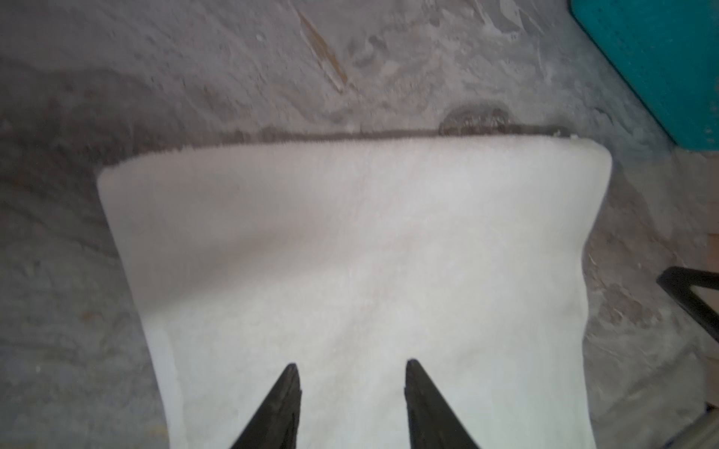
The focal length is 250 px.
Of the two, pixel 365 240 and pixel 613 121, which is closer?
pixel 365 240

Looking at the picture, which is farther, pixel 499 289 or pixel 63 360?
pixel 499 289

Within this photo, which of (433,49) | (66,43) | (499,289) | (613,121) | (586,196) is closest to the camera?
(66,43)

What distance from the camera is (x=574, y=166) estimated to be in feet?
0.745

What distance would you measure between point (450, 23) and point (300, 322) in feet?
0.794

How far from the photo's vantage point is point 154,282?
0.445 ft

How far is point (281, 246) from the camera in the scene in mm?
158

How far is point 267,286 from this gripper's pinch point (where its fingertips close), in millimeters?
82

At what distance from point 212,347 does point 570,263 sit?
32.8cm

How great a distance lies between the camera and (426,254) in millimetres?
191

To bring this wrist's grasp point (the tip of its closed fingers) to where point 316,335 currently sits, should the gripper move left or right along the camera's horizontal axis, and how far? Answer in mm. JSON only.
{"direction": "left", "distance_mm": 23}

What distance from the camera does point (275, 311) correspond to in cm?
15.7

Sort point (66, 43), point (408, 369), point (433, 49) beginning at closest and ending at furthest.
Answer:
point (408, 369) → point (66, 43) → point (433, 49)

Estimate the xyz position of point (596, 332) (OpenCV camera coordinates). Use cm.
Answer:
(27.6, 10.6, 28.3)

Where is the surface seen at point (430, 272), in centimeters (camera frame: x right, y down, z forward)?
(6.0, 3.0, 19.4)

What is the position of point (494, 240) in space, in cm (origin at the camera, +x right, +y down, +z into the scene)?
(12.4, 0.7, 21.8)

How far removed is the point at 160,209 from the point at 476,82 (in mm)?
246

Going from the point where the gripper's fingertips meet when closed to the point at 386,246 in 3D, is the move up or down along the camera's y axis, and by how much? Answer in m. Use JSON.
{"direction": "up", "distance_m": 0.040}

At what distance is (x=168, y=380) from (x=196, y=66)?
0.164m

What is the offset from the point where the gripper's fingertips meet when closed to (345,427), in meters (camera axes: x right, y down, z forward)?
(-0.004, 0.077, 0.081)

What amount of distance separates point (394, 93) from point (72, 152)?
0.616ft

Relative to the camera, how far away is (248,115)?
150mm

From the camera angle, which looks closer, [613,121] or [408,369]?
[408,369]

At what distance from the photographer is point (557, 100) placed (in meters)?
0.249

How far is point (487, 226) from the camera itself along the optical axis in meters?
0.212

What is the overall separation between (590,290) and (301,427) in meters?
0.322

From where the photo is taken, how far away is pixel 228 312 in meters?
0.148
